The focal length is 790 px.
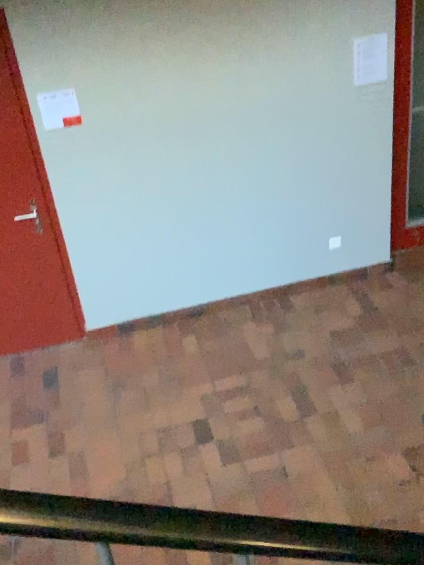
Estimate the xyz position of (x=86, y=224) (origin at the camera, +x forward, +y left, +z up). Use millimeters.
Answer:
(4920, 771, 359)

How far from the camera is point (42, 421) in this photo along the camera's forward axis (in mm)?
4714

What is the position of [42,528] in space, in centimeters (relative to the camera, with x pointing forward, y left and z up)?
(73, 15, -23)

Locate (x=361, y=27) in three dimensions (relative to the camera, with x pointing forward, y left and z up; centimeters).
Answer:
(463, -88, 150)

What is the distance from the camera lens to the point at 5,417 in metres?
4.78

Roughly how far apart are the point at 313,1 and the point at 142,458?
9.01 feet

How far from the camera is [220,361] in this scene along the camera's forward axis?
499 centimetres

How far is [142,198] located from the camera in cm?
491

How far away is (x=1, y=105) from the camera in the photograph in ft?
14.5

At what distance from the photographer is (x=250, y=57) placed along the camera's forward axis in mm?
4592

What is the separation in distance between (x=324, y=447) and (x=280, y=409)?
39cm

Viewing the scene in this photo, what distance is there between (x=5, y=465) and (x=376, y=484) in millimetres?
2027

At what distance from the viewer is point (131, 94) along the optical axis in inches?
179

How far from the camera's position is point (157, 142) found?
4.74 metres

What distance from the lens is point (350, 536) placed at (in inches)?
35.3
